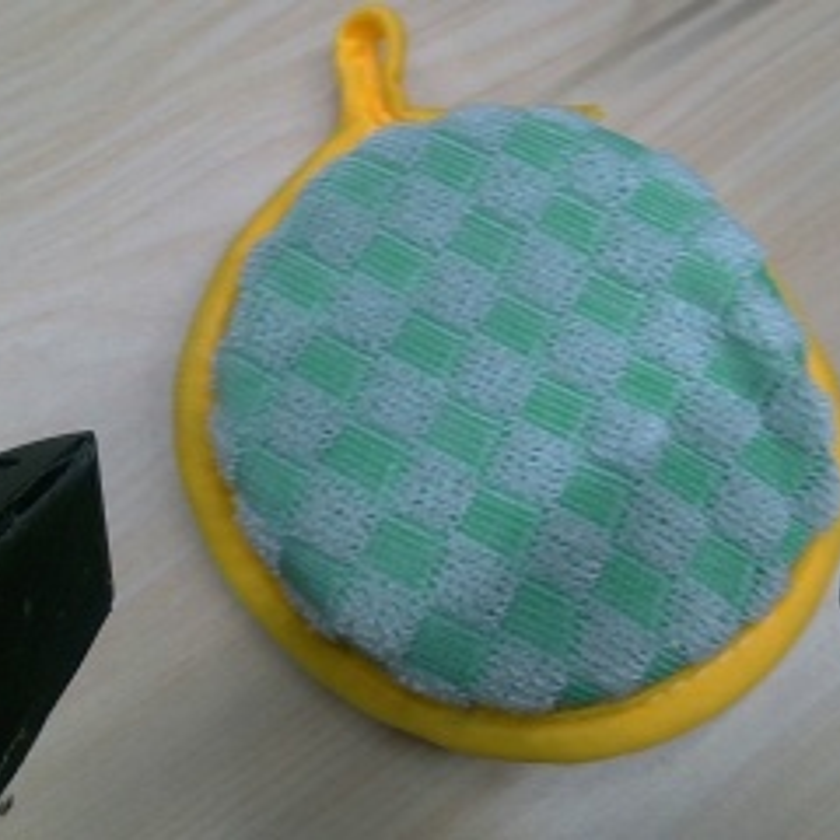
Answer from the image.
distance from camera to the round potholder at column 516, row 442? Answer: Roughly 12.5 cm
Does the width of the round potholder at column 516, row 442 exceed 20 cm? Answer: No
